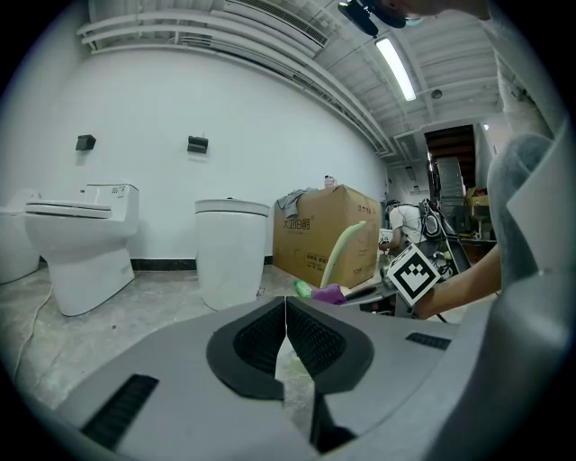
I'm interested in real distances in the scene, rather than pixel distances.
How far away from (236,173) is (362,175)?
2.461m

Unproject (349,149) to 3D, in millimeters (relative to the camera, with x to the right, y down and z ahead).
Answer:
(1174, -1538, 2177)

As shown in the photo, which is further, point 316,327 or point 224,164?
point 224,164

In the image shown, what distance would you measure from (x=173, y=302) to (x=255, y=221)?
22.92 inches

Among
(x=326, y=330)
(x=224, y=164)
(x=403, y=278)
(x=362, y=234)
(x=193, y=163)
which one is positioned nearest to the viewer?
(x=326, y=330)

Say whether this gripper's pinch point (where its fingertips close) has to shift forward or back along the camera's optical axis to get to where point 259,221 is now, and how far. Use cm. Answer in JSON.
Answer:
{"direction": "forward", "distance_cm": 41.6}

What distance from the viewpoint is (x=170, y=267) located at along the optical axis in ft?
2.906

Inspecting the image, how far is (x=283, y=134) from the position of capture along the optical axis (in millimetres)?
1391

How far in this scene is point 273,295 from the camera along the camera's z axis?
0.727 m

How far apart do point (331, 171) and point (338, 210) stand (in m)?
1.410

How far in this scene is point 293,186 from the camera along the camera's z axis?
1.502 metres

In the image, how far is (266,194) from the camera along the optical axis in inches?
52.49

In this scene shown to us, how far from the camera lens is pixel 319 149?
172.2 cm

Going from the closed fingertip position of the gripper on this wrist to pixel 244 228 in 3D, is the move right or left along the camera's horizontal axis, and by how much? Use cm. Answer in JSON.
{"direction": "left", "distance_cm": 16.0}

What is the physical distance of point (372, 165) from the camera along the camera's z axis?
9.113 feet

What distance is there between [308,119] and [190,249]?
7.082ft

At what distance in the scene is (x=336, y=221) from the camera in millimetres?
769

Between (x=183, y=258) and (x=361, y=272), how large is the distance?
4.525 feet

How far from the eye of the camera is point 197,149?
0.934 m

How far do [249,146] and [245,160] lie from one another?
17.1 centimetres

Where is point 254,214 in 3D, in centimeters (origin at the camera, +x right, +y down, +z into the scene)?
(-12.1, -6.6, 50.1)

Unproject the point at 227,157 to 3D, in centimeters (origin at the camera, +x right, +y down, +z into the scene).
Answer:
(-53.9, -68.6, 109.2)

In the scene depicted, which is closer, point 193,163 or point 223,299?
point 223,299

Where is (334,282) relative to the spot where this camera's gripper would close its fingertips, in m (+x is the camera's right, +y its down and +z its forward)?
(0.280, 0.248, 0.658)

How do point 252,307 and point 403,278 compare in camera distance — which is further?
point 403,278

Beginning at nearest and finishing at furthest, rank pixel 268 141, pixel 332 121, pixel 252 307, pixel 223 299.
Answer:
pixel 252 307
pixel 223 299
pixel 268 141
pixel 332 121

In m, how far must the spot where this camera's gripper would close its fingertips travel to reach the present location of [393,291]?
0.181
